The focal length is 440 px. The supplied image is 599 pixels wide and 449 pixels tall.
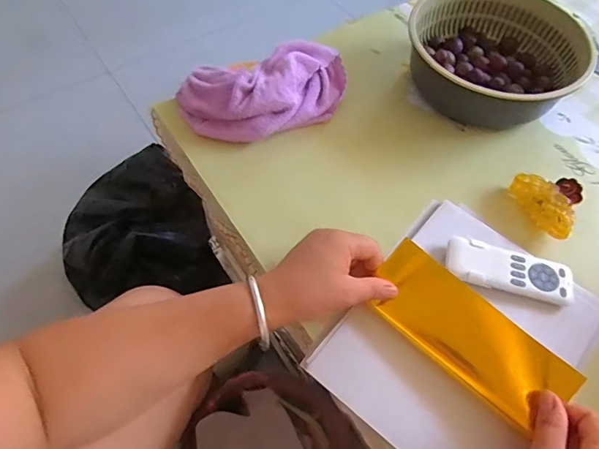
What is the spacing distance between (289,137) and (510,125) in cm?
28.6

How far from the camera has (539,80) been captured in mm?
584

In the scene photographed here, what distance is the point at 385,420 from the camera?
39.9cm

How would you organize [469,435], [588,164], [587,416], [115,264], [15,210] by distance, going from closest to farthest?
[587,416] < [469,435] < [588,164] < [115,264] < [15,210]

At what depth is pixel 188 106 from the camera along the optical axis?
546 millimetres

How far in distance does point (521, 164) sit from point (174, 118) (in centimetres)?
42.7

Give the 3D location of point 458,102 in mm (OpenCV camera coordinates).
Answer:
(206, -159, 570)

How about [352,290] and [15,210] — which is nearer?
[352,290]

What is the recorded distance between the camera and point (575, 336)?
42.0 centimetres

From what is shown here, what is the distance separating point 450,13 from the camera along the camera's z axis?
2.043 ft

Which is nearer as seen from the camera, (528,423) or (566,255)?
(528,423)

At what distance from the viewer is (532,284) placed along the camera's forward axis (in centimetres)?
43.5

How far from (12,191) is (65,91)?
1.127ft

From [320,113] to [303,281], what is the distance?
0.859 ft

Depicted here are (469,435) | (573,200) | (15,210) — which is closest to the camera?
(469,435)

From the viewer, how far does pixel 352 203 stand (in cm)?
52.1

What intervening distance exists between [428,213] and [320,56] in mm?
243

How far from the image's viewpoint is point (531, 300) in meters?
0.432

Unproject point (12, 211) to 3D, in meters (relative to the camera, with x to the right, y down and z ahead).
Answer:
(-0.848, -0.038, 1.306)

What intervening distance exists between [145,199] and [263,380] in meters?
0.451

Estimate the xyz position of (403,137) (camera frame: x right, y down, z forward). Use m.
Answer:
(0.134, -0.113, 0.566)

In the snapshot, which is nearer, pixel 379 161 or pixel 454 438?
pixel 454 438

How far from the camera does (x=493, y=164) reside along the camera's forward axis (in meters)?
0.534
